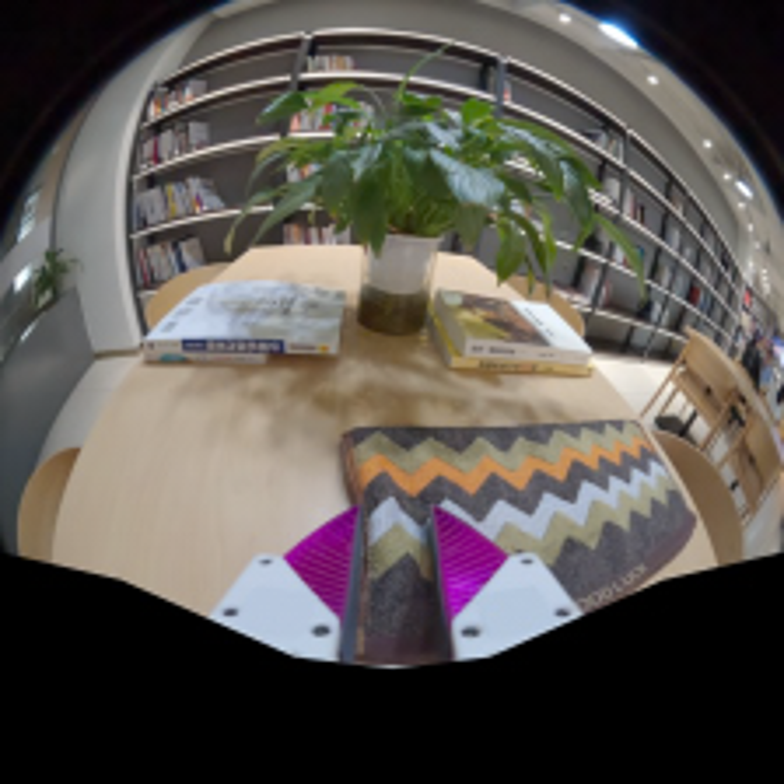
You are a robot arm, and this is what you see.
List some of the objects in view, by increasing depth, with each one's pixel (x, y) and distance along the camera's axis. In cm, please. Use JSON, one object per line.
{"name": "book", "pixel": [246, 320], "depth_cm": 32.9}
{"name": "book", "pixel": [481, 327], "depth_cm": 35.8}
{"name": "book", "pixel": [439, 337], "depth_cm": 38.2}
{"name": "wooden chair", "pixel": [173, 292], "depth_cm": 56.0}
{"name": "wooden chair", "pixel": [558, 302], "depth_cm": 72.8}

